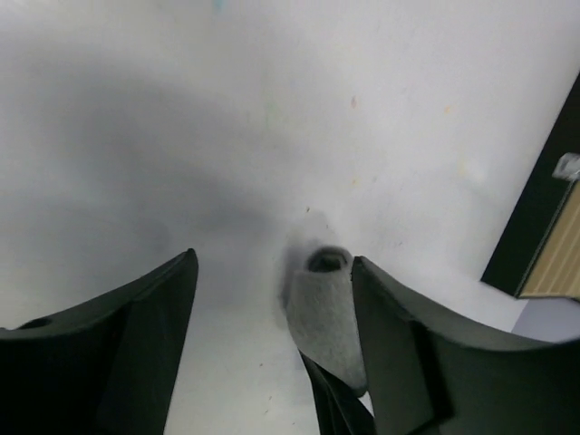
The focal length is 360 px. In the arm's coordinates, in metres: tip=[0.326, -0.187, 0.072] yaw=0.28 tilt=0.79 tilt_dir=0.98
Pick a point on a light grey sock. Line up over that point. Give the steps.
Light grey sock: at (321, 317)
Where the gripper would land: (207, 213)
Error right in the image ≈ 0.046 m
Error up in the image ≈ -0.062 m
Image right, in the arm's axes = (cos(yaw), sin(yaw)) = (cos(0.28), sin(0.28)) = (0.961, 0.276)
Image up, in the arm's axes = (-sin(yaw), cos(yaw)) = (-0.276, 0.961)
Move = error right * image right + error up * image up = 0.046 * (0.961, 0.276) + (-0.062) * (-0.276, 0.961) = (0.061, -0.047) m
Goal = tip + move = (0.326, -0.187) + (0.061, -0.047) = (0.387, -0.234) m
Distance to move = sqrt(0.061^2 + (-0.047)^2) = 0.077 m
Already lined up (within 0.02 m)? 0.077 >= 0.02, so no
